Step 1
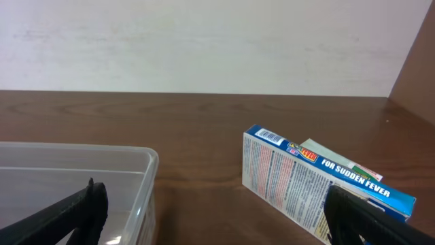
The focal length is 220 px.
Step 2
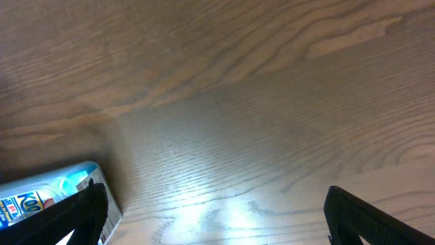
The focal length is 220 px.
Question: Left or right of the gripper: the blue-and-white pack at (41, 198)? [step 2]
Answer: Relative to the end effector, the blue-and-white pack at (41, 198) falls on the left.

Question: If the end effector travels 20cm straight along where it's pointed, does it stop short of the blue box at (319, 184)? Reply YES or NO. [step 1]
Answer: NO.

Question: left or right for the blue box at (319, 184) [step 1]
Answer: To center on the blue box at (319, 184), the arm must translate right.

